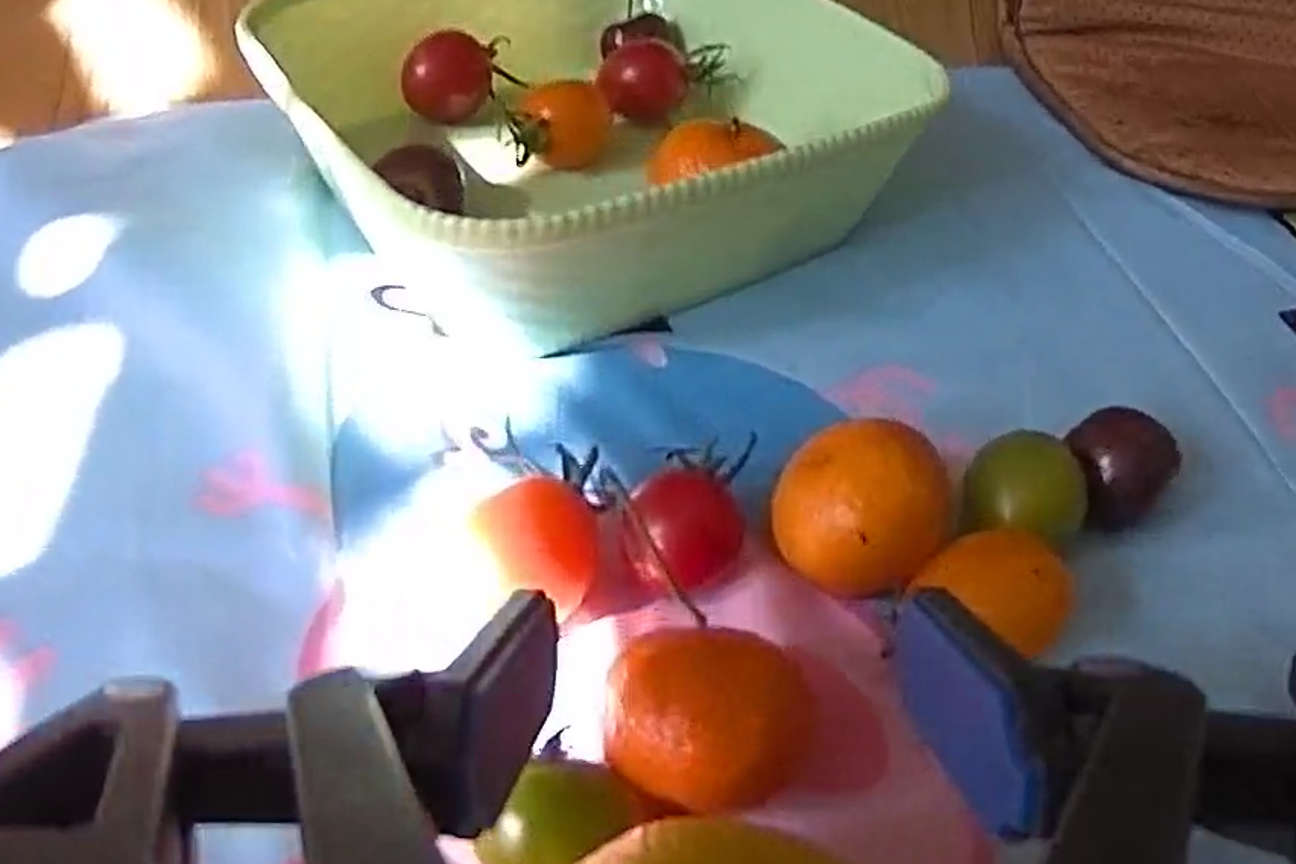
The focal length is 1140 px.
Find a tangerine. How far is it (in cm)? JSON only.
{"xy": [711, 712], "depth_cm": 17.9}
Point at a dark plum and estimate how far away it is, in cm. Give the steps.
Location: (1122, 468)
Endpoints: (1112, 407), (1144, 518)
Span in pixels = √((1144 - 1112)² + (518 - 407)²) = 116 px
Real span ≈ 2.7 cm
Distance = focal length · real span / span in pixels = 1140 · 2.7 / 116 = 26.5 cm
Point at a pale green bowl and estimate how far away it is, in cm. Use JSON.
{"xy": [596, 251], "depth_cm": 25.7}
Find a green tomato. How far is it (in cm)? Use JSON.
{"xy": [1026, 488], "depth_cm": 23.9}
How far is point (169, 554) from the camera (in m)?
0.22
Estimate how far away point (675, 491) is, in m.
0.23
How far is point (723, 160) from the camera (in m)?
0.30
